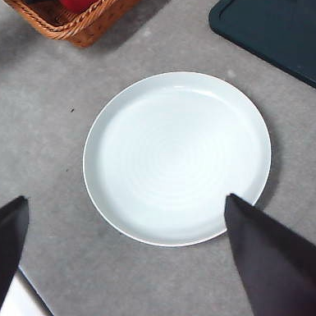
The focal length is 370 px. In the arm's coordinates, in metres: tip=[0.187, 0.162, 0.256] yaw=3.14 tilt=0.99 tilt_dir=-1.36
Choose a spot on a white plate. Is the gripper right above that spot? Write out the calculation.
White plate: at (96, 169)
Going straight down, the gripper lands at: (209, 303)
Error right in the picture ≈ -0.100 m
Error up in the picture ≈ 0.126 m
Picture right, in the arm's axes = (cos(yaw), sin(yaw)) = (cos(3.14), sin(3.14)) = (-1.000, 0.002)
Picture up, in the arm's axes = (-sin(yaw), cos(yaw)) = (-0.002, -1.000)
Move = error right × picture right + error up × picture up = -0.100 × (-1.000, 0.002) + 0.126 × (-0.002, -1.000) = (0.100, -0.126) m
Target = tip + move = (0.187, 0.162) + (0.100, -0.126) = (0.287, 0.036) m
Distance to move = √(0.100² + (-0.126)²) = 0.161 m
Lined up (within 0.02 m)? 0.161 ≥ 0.02, so no
